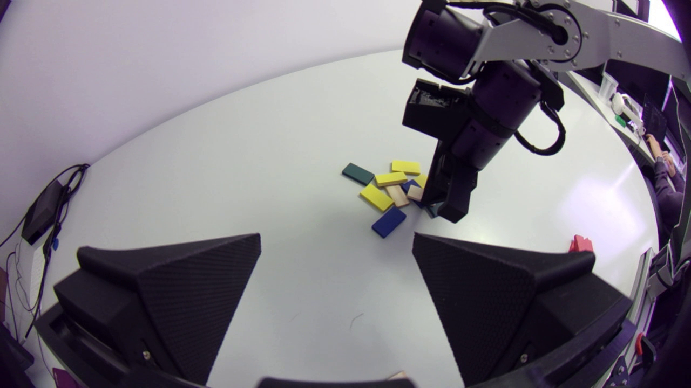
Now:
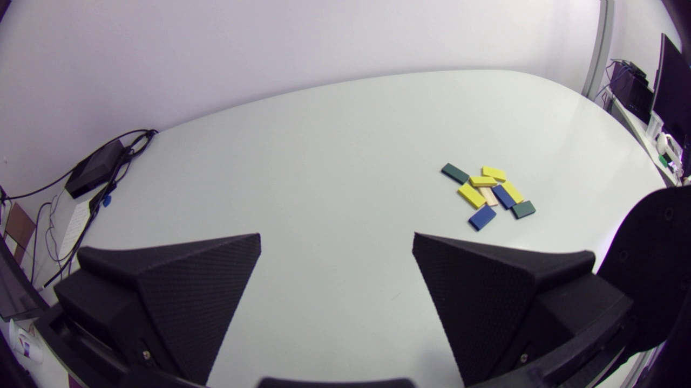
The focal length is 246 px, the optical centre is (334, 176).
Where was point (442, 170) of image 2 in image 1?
[343, 172]
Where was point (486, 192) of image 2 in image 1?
[394, 191]
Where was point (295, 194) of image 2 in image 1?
[197, 218]
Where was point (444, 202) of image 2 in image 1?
[347, 209]
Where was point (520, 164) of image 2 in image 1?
hidden
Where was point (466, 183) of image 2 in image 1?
[371, 184]
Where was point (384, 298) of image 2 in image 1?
[282, 320]
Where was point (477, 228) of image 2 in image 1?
[382, 236]
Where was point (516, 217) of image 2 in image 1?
[432, 216]
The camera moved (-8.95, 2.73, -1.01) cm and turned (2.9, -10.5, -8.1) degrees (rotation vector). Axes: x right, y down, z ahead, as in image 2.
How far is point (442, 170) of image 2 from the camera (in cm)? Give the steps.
Same point in image 1: (343, 172)
Lens distortion: too large to triangulate
Depth by eye ~ 35.0 cm
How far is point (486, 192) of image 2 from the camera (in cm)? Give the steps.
Same point in image 1: (394, 191)
Lens distortion: too large to triangulate
Depth by eye ~ 30.9 cm
